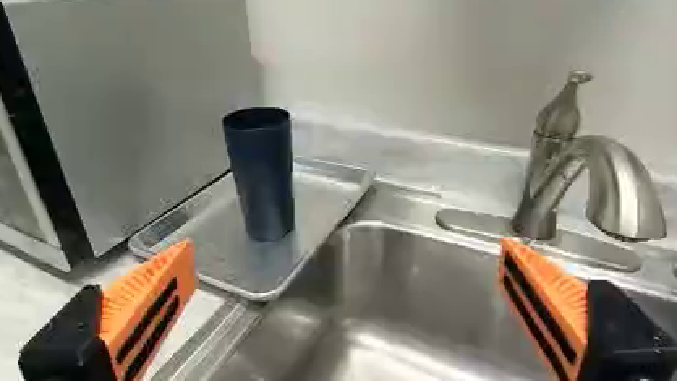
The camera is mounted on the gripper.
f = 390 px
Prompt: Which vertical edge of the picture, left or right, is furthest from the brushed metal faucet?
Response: left

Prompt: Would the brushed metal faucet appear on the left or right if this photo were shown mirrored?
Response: left

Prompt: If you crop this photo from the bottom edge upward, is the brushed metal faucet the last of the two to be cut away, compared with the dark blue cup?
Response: no

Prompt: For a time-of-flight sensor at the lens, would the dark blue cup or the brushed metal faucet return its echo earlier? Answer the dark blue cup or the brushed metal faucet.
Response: the brushed metal faucet

